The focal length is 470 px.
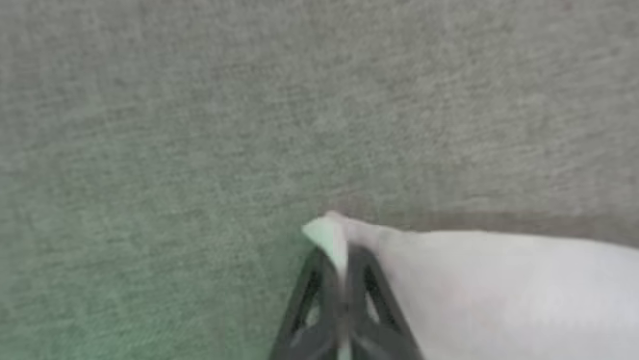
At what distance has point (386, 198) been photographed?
9.3cm

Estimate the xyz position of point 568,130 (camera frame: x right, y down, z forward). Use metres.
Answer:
(0.051, -0.010, 0.093)

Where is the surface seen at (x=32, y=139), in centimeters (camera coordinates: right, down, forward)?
(-5.4, -0.8, 9.1)

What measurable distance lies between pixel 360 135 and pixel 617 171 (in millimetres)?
54

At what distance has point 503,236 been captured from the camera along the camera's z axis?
0.09 meters

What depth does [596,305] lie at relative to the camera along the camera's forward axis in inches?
3.40

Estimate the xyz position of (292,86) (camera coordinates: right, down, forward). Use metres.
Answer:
(-0.005, -0.018, 0.092)

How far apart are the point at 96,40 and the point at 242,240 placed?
0.05 metres

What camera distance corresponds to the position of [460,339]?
0.09m

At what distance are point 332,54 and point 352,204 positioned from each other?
29 mm

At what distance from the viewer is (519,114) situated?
0.303 feet

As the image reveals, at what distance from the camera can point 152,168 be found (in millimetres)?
92

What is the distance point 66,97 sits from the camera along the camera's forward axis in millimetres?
91

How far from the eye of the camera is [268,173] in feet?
0.30

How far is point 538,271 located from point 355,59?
54mm

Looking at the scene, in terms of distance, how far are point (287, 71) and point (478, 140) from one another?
40mm

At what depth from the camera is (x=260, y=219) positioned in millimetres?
92

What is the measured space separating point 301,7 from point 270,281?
0.175ft
